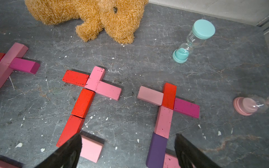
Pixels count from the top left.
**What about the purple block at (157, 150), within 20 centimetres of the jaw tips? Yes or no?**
Yes

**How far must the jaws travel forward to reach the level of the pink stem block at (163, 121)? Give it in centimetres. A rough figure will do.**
Approx. 9 centimetres.

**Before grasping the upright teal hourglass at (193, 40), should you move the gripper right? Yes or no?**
Yes

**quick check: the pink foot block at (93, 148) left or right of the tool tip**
From what I can see, left.

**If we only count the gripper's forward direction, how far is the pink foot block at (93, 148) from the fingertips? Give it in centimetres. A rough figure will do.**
Around 5 centimetres to go.

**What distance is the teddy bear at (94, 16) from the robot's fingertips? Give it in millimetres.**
My estimate: 304 millimetres.

